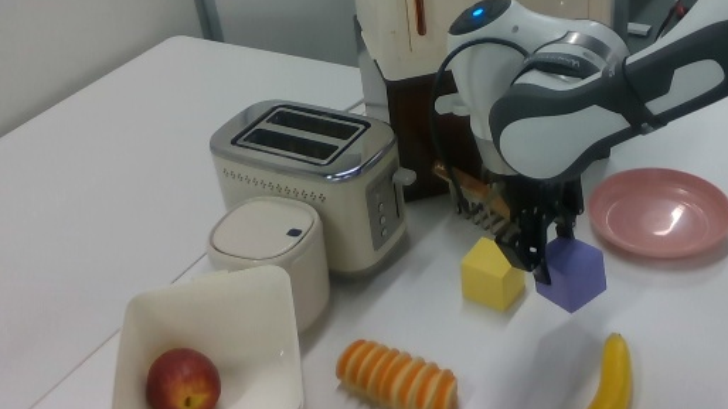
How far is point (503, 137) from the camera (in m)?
0.77
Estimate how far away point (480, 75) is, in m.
0.84
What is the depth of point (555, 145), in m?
0.74
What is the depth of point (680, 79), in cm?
67.6
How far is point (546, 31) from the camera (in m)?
0.82
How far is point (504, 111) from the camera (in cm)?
76.5
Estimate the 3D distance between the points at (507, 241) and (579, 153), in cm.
23.5
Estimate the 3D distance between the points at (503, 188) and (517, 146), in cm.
19.5
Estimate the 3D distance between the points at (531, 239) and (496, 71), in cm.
24.3
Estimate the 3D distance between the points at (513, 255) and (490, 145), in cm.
14.6
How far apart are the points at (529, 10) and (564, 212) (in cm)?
27.2
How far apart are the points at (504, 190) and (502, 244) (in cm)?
6.2
